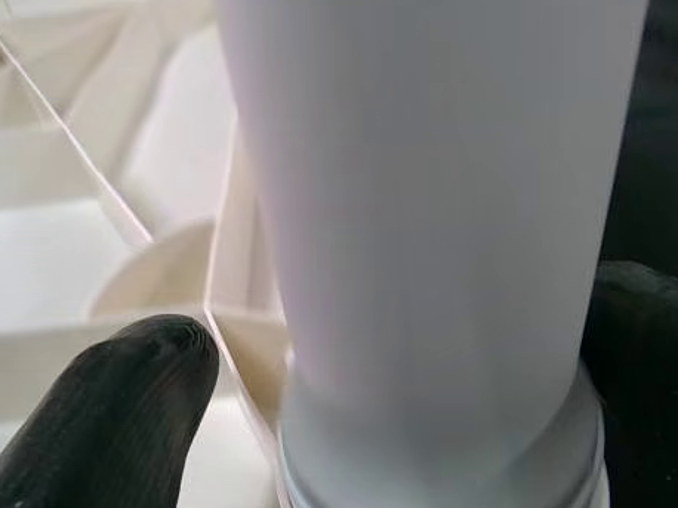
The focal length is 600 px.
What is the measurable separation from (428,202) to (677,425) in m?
0.04

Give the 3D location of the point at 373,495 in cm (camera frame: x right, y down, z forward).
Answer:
(0.5, 3.1, 7.7)

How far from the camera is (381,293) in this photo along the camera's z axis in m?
0.06

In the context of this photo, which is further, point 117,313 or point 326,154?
point 117,313

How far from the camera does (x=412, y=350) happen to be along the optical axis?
0.06 m

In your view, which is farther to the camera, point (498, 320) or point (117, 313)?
point (117, 313)

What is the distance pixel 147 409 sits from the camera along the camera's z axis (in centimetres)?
7.0

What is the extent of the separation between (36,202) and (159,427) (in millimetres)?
196

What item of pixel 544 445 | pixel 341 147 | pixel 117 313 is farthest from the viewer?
pixel 117 313

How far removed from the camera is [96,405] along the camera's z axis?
0.214ft

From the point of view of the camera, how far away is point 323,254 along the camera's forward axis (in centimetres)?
6.1

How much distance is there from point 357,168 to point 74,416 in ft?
0.13

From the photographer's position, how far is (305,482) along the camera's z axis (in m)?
0.08

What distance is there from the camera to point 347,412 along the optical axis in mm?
74

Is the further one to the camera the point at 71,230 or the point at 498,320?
the point at 71,230

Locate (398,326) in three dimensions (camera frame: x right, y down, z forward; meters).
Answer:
(0.006, 0.008, 0.062)

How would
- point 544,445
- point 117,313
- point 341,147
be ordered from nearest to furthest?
point 341,147, point 544,445, point 117,313

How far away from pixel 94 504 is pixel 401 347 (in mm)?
35

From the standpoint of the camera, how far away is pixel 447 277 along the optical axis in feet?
0.19

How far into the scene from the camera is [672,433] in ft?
0.23

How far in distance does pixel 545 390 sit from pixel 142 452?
0.158ft

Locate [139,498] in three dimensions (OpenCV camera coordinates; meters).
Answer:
(-0.023, 0.028, 0.068)
